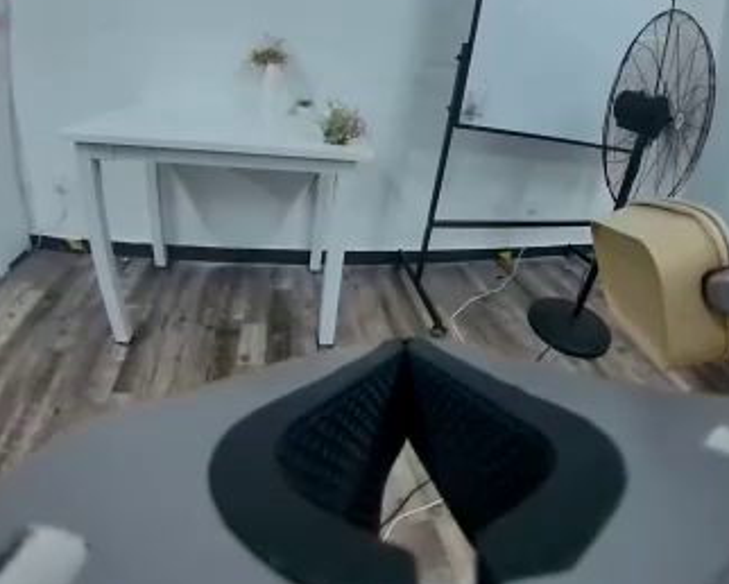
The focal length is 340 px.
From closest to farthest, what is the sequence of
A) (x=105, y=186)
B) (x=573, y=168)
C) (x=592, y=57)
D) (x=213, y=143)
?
(x=213, y=143) < (x=592, y=57) < (x=105, y=186) < (x=573, y=168)

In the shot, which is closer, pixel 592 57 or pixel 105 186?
pixel 592 57

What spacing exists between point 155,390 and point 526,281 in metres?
1.821

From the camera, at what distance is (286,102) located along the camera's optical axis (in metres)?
1.281

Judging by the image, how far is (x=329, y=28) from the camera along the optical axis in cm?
111.2

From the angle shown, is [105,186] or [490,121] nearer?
[490,121]

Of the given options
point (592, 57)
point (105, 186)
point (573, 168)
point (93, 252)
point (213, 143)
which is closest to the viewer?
point (213, 143)

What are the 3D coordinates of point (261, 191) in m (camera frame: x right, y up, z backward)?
(-0.481, 0.439, -1.504)

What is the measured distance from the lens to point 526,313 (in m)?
1.643

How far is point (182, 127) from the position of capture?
0.878 m

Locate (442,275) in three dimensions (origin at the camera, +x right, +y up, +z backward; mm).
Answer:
(423, 82, -1861)

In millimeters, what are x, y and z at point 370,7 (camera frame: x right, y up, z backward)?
(-6, 1152, -1078)

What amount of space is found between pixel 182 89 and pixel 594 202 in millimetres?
2470

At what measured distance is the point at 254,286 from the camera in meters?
1.595

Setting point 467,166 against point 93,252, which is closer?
point 93,252

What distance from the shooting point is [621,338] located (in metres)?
1.510

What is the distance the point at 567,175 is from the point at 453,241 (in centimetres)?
82.6

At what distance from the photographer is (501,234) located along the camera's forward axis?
1.939m

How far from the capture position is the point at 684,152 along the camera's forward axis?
990mm

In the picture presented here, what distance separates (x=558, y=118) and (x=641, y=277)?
1.450 m

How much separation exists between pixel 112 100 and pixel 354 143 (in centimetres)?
112.0

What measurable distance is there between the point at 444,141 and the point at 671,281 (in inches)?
47.70

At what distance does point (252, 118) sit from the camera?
1102mm
